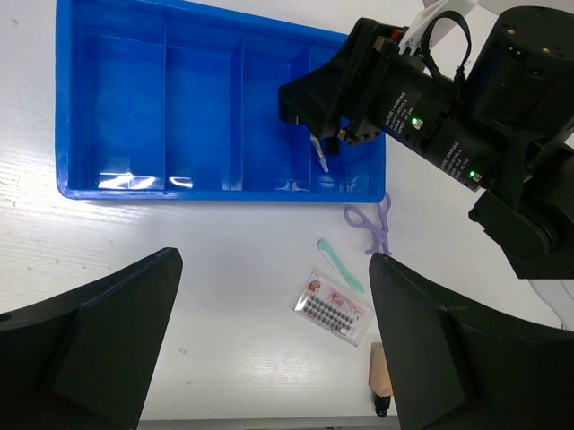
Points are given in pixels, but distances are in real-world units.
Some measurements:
Distance (pixel [267, 406], pixel [573, 205]) ... 413mm
pixel [521, 176] camera depth ... 218mm
pixel [339, 81] or pixel [267, 406] in front ... Pixel [339, 81]
